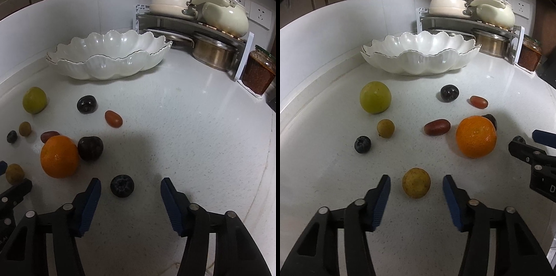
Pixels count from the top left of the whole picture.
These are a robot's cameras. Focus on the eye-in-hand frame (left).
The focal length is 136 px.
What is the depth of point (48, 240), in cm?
9.4
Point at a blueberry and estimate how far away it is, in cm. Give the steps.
Pixel: (122, 185)
Opposite edges: (110, 186), (134, 186)
Span in the image = 134 - 110 = 24 px
True span: about 2.3 cm
Distance = focal length * true span / span in the image = 136 * 2.3 / 24 = 13.0 cm
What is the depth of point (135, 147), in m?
0.157
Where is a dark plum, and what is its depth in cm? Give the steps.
Pixel: (90, 148)
Opposite edges: (89, 136), (91, 161)
Span in the image = sqrt((91 - 89)^2 + (161 - 136)^2) = 25 px
True span: about 2.6 cm
Distance = focal length * true span / span in the image = 136 * 2.6 / 25 = 14.1 cm
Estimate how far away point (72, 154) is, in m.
0.119
